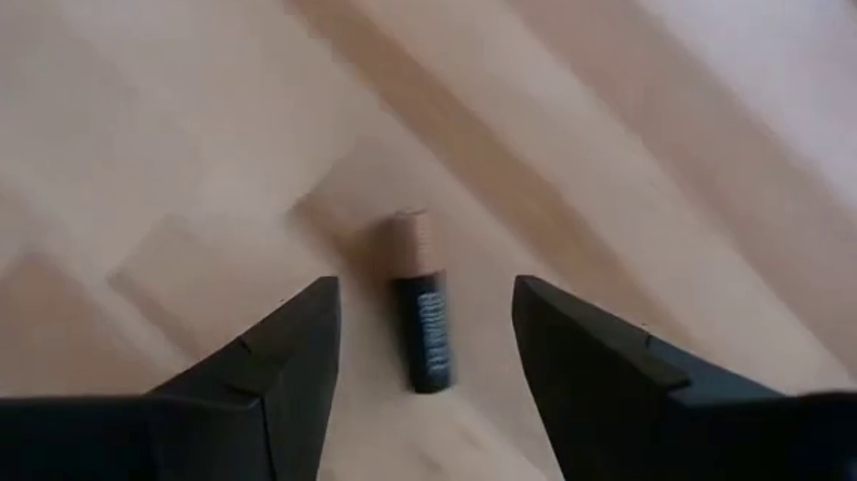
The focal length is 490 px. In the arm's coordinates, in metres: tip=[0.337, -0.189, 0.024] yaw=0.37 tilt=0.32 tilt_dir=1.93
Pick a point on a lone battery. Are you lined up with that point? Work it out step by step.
Lone battery: at (421, 323)
Going straight down, the gripper lands at: (425, 275)
Offset right in the picture ≈ -0.001 m
Offset up in the picture ≈ -0.014 m
Picture right, in the arm's axes = (cos(yaw), sin(yaw)) = (cos(0.37), sin(0.37)) = (0.932, 0.362)
Picture up, in the arm's axes = (-sin(yaw), cos(yaw)) = (-0.362, 0.932)
Move = offset right × picture right + offset up × picture up = -0.001 × (0.932, 0.362) + (-0.014) × (-0.362, 0.932) = (0.004, -0.013) m
Target = tip + move = (0.337, -0.189) + (0.004, -0.013) = (0.341, -0.202) m
Distance to move = √(0.004² + (-0.013)²) = 0.014 m
Lined up (within 0.02 m)? 0.014 < 0.02, so yes
